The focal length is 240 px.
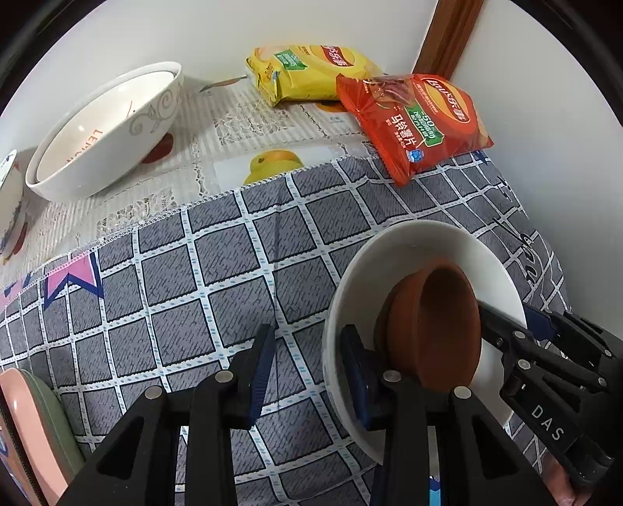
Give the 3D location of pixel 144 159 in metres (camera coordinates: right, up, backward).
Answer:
(-0.161, 0.110, -0.178)

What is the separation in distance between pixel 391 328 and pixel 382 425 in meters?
0.04

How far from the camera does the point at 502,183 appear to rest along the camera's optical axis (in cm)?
22.2

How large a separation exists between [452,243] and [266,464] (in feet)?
0.54

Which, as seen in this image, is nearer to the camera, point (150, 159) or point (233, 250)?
point (233, 250)

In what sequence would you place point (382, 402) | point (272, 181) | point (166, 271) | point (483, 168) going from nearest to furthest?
1. point (382, 402)
2. point (166, 271)
3. point (272, 181)
4. point (483, 168)

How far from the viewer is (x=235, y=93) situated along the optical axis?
0.23m

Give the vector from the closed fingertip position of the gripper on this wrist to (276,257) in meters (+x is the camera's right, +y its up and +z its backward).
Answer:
(-0.019, 0.043, -0.019)

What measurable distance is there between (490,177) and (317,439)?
13.19 inches

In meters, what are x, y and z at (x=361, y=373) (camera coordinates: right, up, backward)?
(0.019, -0.036, -0.077)

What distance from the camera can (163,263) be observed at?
0.14 m

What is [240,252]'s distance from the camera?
0.485 feet

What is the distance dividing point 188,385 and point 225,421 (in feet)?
0.25

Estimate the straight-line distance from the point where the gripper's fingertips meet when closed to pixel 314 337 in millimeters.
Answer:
9

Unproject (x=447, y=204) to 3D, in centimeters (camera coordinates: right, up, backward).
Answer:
(13.2, 6.3, -19.2)

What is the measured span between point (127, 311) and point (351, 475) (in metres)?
0.17

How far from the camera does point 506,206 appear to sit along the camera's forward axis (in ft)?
0.65

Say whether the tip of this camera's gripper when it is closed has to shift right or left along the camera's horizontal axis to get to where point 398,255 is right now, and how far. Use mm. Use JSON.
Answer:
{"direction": "right", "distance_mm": 46}

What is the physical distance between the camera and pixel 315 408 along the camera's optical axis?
0.398ft

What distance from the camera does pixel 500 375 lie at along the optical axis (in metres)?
0.10

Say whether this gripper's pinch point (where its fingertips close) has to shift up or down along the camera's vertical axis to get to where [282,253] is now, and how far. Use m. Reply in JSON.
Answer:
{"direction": "up", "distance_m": 0.046}

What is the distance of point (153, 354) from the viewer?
0.12m

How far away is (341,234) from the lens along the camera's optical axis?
16.2 cm

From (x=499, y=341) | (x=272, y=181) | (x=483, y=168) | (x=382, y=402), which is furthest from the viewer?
(x=483, y=168)

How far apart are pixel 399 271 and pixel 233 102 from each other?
258mm

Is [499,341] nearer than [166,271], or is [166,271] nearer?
[499,341]

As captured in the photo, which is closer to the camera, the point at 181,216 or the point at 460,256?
the point at 460,256
